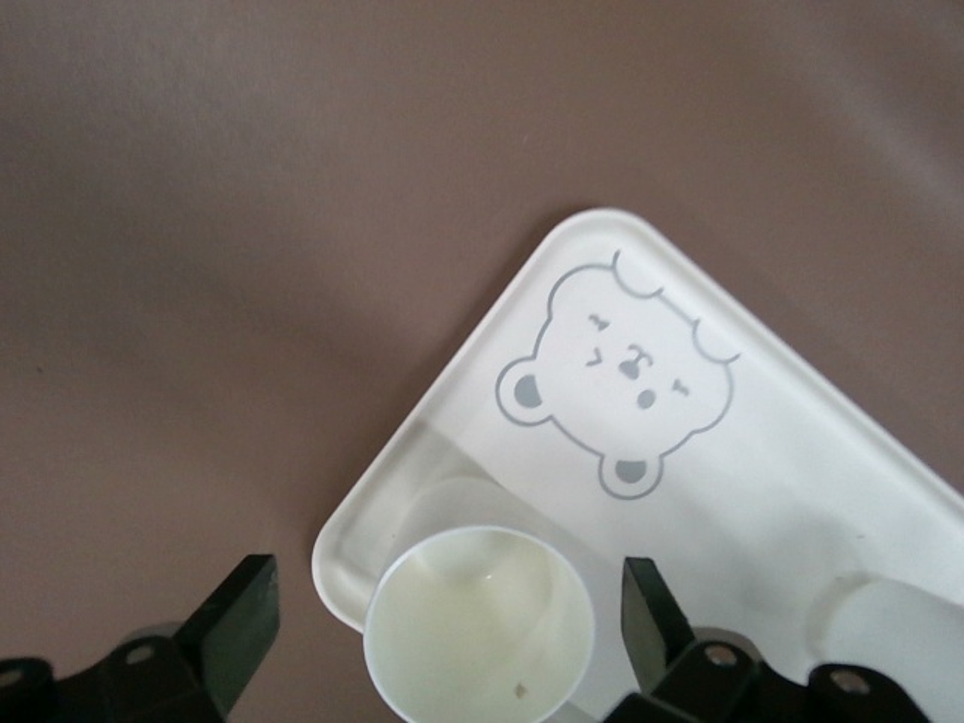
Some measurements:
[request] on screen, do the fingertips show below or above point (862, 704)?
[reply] In the picture, the fingertips are above point (862, 704).
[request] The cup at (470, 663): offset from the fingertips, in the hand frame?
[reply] The fingertips need to go 4 millimetres to the right, 56 millimetres down and 54 millimetres forward.
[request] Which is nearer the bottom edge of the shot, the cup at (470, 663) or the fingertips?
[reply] The cup at (470, 663) is nearer the bottom of the shot than the fingertips.
